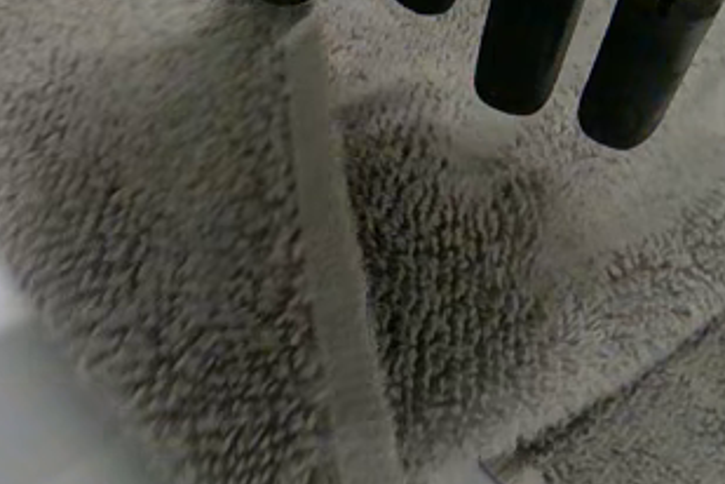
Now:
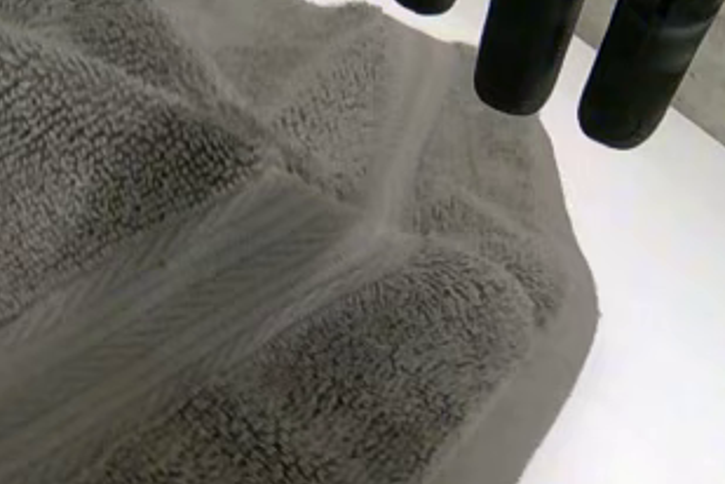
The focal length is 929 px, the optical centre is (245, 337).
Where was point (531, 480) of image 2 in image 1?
out of view
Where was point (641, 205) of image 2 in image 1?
out of view
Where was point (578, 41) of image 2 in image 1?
out of view
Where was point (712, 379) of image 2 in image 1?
out of view
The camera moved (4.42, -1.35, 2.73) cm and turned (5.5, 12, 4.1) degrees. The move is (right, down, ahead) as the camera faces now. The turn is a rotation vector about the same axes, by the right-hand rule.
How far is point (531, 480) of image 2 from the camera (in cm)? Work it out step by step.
In image 1: out of view, so can't triangulate
Estimated depth ≈ 24.2 cm
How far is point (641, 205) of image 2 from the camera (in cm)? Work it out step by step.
In image 1: out of view, so can't triangulate
Estimated depth ≈ 45.0 cm
